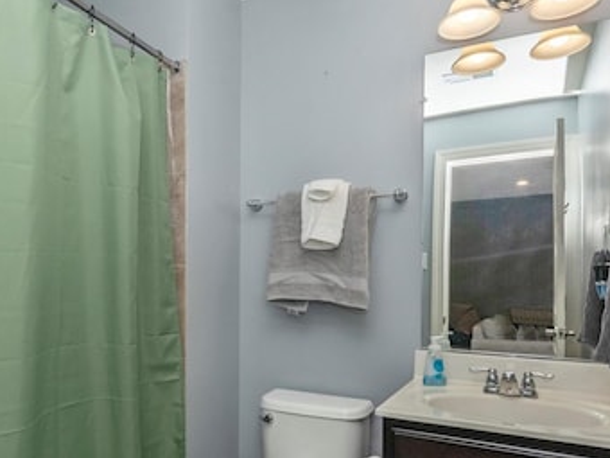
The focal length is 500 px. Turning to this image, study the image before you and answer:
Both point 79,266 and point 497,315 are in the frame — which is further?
point 497,315

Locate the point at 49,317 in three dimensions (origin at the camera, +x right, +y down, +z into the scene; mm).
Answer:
(-680, 234, 1245)

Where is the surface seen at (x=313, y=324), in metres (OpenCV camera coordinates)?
(0.02, 0.39, 2.01)

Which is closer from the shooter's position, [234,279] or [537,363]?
[537,363]

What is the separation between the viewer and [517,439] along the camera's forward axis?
1254 millimetres

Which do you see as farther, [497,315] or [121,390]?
[497,315]

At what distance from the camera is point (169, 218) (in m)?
1.75

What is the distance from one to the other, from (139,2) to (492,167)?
146 cm

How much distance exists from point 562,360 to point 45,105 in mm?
1709

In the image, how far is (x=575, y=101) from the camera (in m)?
1.78

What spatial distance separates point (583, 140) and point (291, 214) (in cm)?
100

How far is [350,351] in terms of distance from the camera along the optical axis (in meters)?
1.94

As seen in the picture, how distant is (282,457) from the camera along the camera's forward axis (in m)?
1.78

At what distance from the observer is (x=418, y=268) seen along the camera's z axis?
74.7 inches

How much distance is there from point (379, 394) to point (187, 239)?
0.93m

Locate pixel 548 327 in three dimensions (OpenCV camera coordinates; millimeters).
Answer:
(778, 333, 1707)

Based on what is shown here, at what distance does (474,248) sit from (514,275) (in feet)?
0.51

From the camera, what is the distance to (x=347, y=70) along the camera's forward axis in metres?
2.07

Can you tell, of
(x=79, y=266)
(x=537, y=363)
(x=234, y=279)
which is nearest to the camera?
(x=79, y=266)

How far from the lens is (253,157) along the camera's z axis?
218 centimetres

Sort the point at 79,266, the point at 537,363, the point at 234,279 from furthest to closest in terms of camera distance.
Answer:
the point at 234,279 > the point at 537,363 > the point at 79,266

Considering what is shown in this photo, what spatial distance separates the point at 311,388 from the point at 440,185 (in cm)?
91

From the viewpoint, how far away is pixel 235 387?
2046mm
